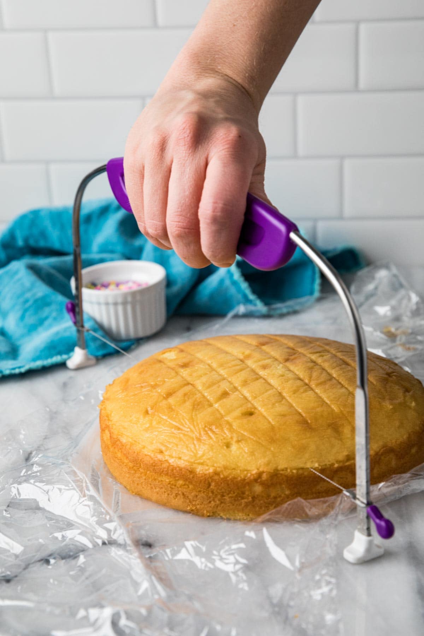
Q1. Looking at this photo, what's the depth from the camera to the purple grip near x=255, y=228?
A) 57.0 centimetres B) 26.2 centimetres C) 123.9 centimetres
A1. A

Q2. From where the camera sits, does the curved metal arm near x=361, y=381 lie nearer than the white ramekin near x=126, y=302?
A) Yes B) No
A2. A

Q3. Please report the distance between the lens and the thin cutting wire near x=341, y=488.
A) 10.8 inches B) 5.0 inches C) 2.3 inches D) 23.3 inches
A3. D

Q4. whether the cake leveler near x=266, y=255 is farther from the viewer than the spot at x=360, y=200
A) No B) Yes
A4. A

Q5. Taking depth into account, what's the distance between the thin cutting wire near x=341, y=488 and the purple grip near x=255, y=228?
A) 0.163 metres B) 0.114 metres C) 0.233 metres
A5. A

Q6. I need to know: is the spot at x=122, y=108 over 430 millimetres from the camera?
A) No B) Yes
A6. B

